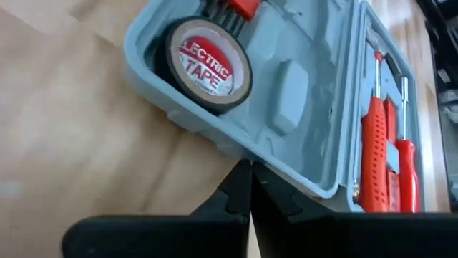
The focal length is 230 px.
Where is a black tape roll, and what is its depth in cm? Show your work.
Location: (209, 72)
Opposite edges: (164, 32), (248, 94)
Size in pixels = sqrt((248 - 164)**2 + (94 - 32)**2) = 104 px
Actual size ~ 4.3 cm
Distance = focal length * actual size / size in pixels = 230 * 4.3 / 104 = 9.5 cm
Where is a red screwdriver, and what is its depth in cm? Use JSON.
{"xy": [409, 185], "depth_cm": 17.4}
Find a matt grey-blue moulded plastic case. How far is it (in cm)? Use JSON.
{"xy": [291, 129], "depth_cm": 13.0}
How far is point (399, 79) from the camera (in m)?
0.244
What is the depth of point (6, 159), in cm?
6.4
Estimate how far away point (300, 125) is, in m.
0.139
